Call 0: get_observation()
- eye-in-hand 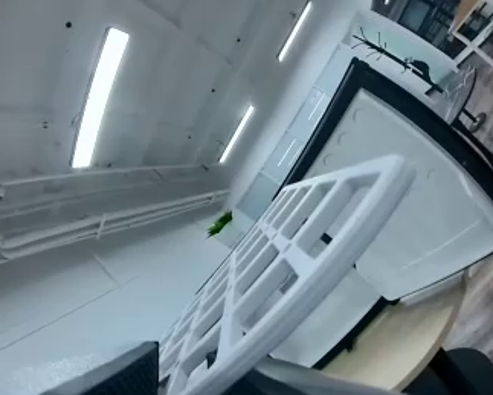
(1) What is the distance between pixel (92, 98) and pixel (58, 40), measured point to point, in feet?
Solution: 3.0 ft
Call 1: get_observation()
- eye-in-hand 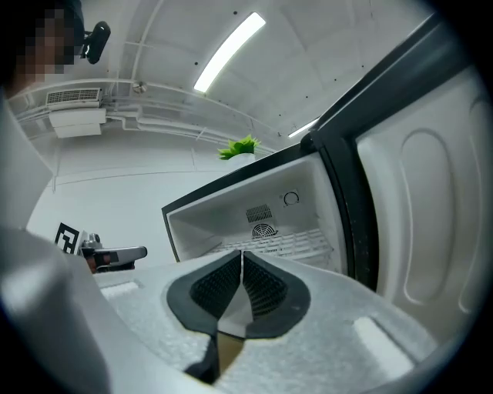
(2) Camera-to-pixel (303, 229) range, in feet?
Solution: 1.1 ft
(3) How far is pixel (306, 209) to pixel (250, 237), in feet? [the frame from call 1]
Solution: 0.7 ft
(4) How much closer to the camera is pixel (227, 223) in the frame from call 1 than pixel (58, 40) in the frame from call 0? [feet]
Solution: 3.6 ft
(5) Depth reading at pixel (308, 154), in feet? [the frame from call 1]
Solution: 0.5 ft
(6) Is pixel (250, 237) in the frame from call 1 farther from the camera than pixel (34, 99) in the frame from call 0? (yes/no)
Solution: no
